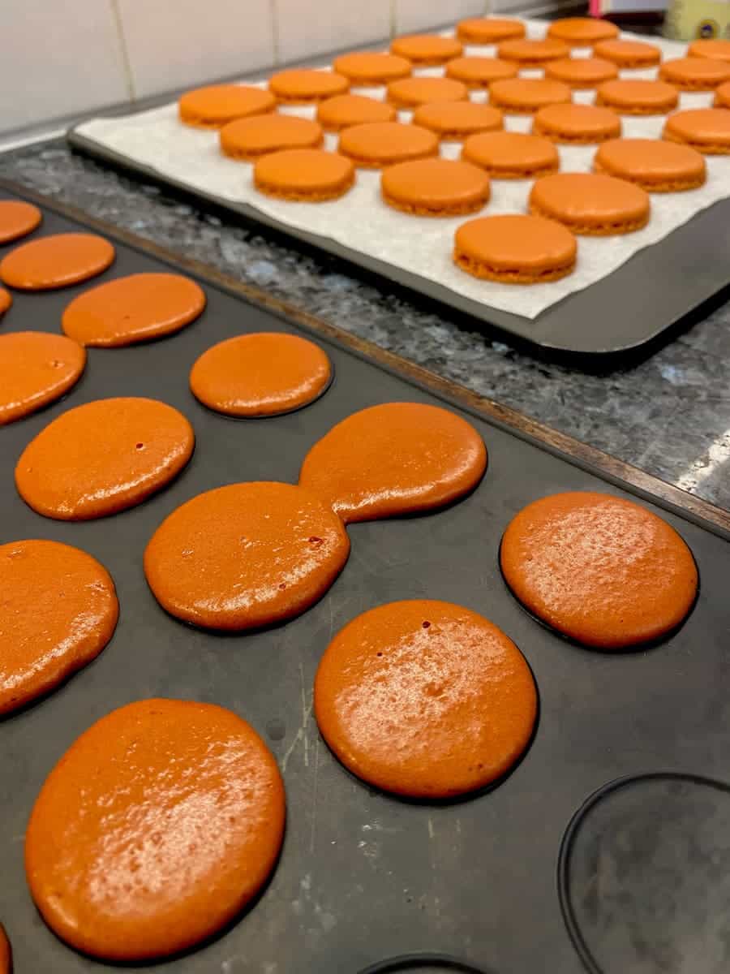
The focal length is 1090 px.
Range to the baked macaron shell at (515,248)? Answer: 32.8 cm
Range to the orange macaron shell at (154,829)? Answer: 20.0 cm
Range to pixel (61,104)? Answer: 44.8 cm
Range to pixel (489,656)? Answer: 22.3 cm
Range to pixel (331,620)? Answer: 23.4 cm
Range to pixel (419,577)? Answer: 24.1 cm
